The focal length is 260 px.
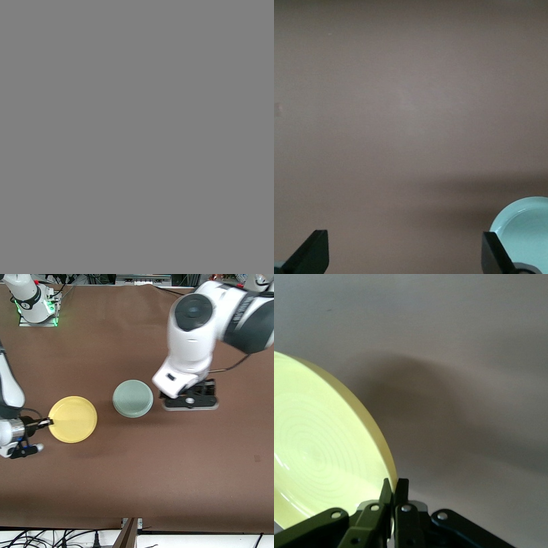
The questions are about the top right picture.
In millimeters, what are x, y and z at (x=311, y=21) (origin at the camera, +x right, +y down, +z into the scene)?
(-205, -238, 546)

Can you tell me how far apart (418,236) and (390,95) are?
28.6 cm

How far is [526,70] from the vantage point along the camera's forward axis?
47.4 centimetres

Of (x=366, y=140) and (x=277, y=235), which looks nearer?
(x=366, y=140)

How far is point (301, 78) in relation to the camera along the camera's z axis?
1.811 feet

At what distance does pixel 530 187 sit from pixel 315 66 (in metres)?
0.489

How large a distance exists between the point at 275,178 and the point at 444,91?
40.2cm

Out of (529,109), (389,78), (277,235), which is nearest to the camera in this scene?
(529,109)

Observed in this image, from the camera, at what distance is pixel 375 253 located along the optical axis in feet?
1.740

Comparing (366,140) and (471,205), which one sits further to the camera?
(366,140)

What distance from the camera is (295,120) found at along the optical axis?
1.824 ft

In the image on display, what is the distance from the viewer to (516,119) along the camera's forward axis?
47.9 centimetres

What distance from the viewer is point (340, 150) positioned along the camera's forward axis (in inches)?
21.24

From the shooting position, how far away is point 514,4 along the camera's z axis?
0.476m

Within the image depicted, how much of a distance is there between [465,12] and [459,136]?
0.237 meters

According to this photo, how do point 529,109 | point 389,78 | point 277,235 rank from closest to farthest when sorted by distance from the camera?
point 529,109
point 389,78
point 277,235

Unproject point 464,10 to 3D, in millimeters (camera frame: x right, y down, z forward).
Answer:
(102, -240, 492)

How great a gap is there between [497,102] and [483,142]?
0.080m

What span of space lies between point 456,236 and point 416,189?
0.391 feet

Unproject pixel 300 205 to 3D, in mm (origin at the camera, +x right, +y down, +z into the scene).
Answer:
(-233, 144, 557)

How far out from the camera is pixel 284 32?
1.827 feet

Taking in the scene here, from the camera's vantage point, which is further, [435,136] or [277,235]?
[277,235]

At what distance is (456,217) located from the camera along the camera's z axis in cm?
50.1
